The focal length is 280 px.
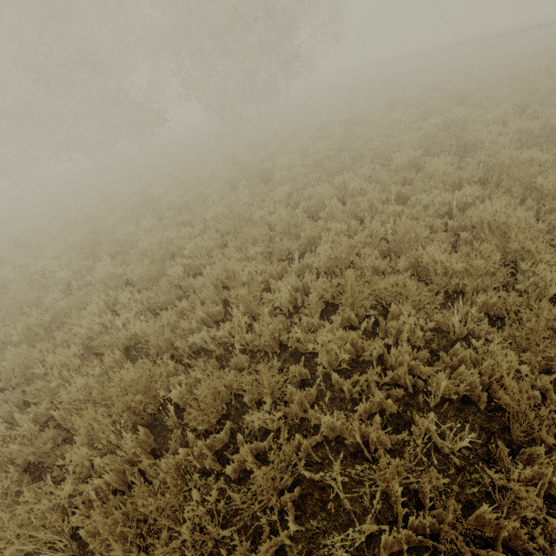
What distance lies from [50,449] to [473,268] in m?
6.01

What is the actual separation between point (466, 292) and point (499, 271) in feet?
1.62

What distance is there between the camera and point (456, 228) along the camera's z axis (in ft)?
16.7

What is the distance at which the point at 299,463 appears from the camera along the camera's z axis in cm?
270

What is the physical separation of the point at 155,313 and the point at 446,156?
765 cm

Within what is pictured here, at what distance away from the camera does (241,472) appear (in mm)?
2895

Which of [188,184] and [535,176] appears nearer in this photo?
[535,176]

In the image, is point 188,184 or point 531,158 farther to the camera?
point 188,184

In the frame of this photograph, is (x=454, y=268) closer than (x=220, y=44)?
Yes

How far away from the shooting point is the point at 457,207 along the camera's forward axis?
5.32m

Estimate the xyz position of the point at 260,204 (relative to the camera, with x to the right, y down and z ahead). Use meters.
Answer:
(-0.50, -2.05, 7.75)

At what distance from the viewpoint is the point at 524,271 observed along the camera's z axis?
3.86 meters

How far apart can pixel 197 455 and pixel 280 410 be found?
100cm

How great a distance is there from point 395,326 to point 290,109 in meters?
21.4

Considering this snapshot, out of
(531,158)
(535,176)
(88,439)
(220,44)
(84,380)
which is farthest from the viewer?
(220,44)

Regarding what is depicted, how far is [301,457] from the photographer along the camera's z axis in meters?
2.74

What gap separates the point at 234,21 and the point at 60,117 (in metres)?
14.4

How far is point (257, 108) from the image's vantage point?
20000mm

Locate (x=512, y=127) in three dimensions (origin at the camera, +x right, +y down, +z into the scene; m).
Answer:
(5.94, -3.83, 7.06)

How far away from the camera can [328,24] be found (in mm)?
22625

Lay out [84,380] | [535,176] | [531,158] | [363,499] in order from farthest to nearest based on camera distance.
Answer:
[531,158], [535,176], [84,380], [363,499]

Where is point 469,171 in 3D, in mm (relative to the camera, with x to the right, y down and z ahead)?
(3967, -2204, 5758)

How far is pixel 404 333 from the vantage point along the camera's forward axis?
329 centimetres
